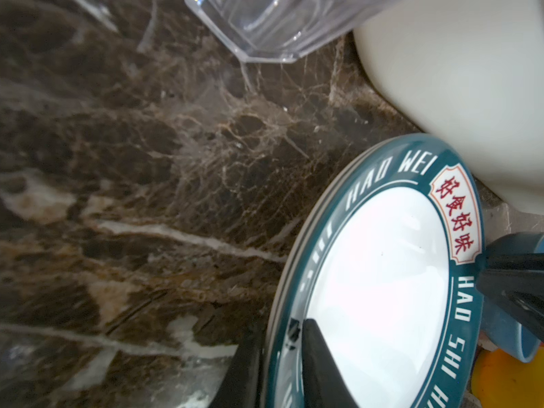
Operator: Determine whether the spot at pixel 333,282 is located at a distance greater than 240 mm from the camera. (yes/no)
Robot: no
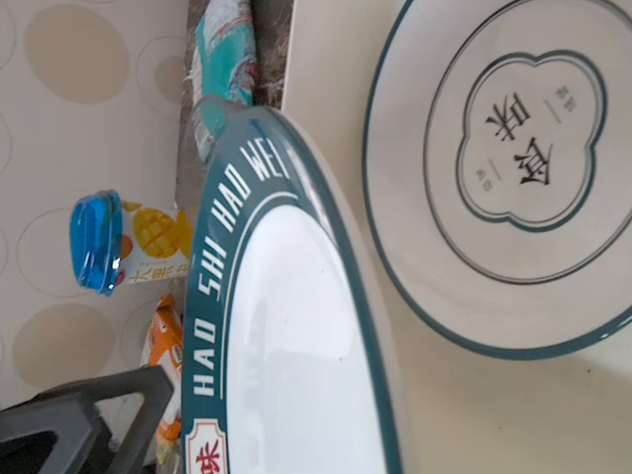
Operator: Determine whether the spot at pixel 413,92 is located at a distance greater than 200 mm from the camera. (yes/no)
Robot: yes
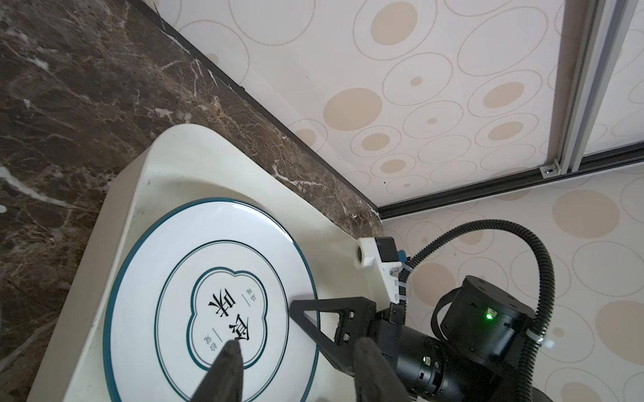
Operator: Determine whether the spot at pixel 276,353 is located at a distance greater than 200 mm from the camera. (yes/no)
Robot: yes
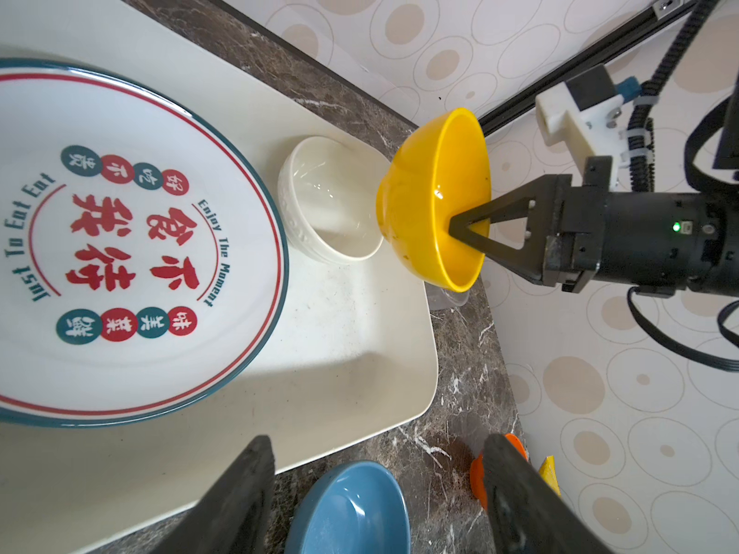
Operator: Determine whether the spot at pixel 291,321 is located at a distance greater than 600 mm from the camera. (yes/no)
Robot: no
